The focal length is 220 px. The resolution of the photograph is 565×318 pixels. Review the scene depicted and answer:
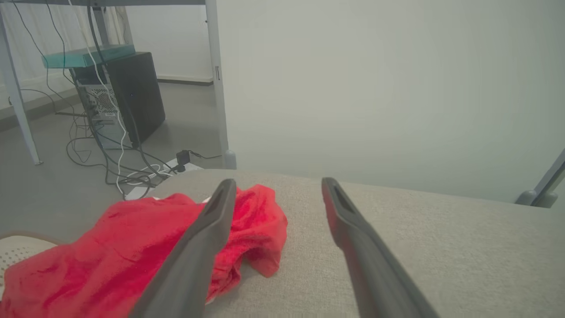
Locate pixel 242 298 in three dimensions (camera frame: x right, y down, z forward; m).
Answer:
(-0.037, 0.121, 0.202)

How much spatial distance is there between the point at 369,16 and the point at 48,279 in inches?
26.08

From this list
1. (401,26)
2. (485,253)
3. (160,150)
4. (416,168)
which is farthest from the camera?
(160,150)

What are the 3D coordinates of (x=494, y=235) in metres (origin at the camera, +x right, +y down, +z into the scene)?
(0.283, 0.088, 0.277)

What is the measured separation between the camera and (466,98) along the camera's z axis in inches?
20.16

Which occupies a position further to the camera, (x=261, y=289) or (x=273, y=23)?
(x=273, y=23)

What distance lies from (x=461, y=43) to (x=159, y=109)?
5.298ft

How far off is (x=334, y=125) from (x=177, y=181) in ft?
1.39

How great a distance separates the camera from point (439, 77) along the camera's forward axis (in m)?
0.50

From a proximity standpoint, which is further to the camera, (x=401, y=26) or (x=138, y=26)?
(x=138, y=26)

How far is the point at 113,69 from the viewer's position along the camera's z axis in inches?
35.97

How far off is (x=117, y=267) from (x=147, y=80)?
55.93 inches

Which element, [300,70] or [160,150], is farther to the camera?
[160,150]

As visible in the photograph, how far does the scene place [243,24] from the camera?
0.52m

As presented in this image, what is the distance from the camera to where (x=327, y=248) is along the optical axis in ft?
0.83

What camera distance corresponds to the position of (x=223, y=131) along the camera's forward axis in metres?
0.68

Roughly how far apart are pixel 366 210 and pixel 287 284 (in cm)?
16.5

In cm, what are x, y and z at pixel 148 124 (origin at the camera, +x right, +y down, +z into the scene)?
(-83.6, -28.1, 134.8)

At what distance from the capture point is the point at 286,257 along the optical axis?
0.789 ft

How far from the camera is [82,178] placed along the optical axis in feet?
3.36

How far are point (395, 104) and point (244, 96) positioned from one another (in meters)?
0.40

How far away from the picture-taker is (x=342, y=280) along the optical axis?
219 millimetres

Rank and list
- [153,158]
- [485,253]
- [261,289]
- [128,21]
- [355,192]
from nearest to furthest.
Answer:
[261,289], [485,253], [355,192], [153,158], [128,21]
